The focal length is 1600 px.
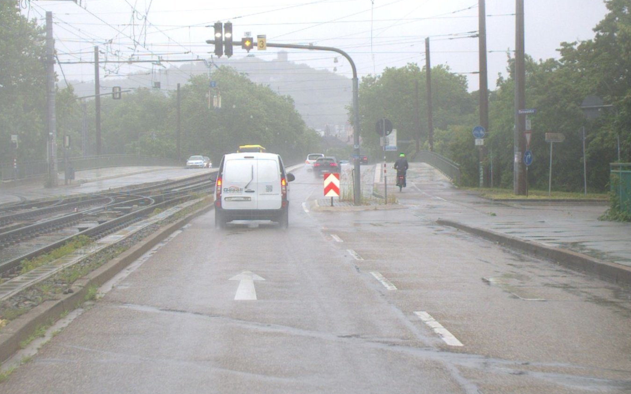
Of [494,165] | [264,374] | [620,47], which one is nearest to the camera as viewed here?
[264,374]

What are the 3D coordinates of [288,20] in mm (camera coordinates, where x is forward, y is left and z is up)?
(53626, 897, 5862)

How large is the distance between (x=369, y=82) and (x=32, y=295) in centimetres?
3808

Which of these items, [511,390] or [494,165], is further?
[494,165]

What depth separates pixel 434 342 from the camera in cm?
1370

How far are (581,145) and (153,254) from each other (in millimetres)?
50518

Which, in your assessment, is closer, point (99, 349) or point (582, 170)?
point (99, 349)

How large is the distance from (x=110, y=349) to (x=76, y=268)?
23.2ft

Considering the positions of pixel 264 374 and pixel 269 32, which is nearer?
pixel 264 374

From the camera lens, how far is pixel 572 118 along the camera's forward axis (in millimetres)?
73357

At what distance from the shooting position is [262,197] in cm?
3676

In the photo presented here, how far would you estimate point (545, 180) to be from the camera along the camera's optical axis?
78.0m

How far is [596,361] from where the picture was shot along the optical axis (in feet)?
40.8

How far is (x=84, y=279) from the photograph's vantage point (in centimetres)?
1856

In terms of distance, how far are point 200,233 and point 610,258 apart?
1204cm

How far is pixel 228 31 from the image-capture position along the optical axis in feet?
176

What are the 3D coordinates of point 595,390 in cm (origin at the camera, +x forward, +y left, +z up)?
(1085, -188, -130)

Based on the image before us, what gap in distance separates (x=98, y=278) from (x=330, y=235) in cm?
3374

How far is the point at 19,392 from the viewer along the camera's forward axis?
1060 cm

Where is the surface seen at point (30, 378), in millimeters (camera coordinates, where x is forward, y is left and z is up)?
(11092, 1977, -1256)

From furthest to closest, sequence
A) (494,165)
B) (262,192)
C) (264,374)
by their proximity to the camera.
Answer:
1. (494,165)
2. (262,192)
3. (264,374)

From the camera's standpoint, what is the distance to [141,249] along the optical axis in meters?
25.4

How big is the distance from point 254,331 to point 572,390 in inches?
171
